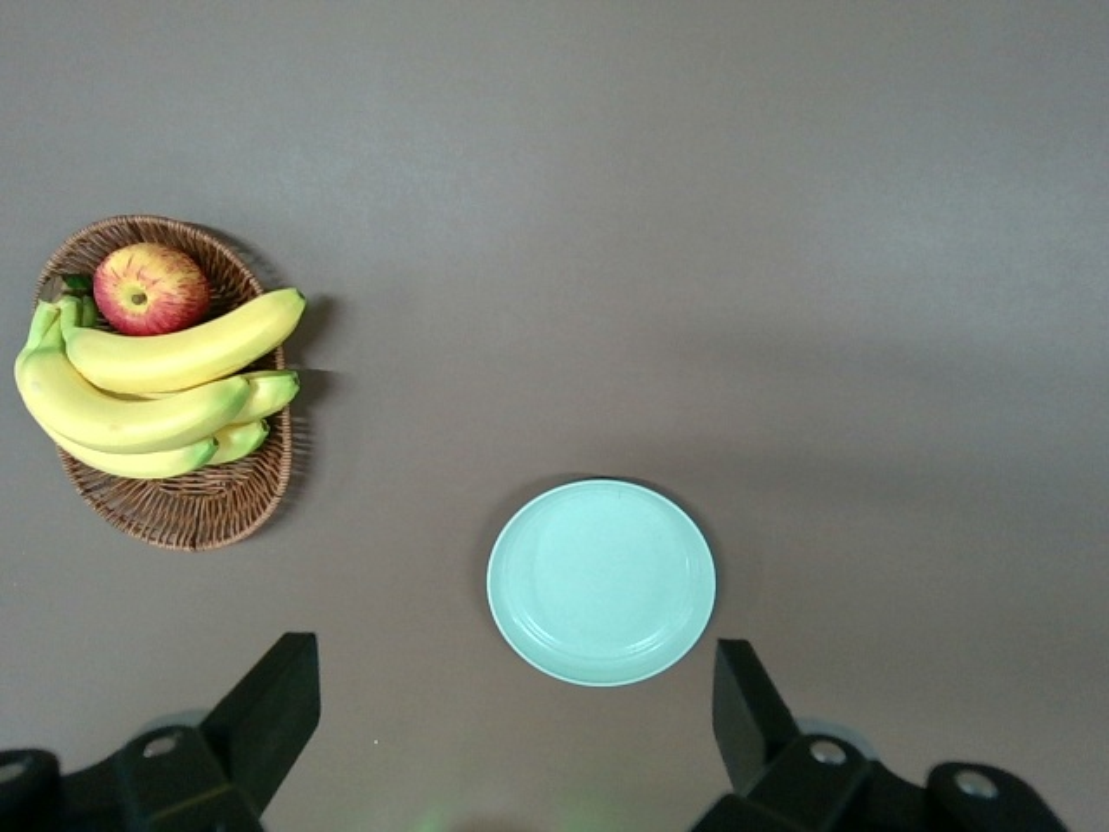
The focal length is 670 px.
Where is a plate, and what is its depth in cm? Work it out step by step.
Pixel: (598, 583)
Opposite edges: (524, 659), (678, 505)
Apparent size = √((678 - 524)² + (659 - 505)²) = 218 px
Physical size ≈ 20.2 cm
Distance = focal length · physical size / apparent size = 670 · 20.2 / 218 = 62.1 cm
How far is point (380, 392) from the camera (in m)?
0.578
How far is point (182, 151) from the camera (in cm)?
53.3
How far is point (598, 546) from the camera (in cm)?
59.8
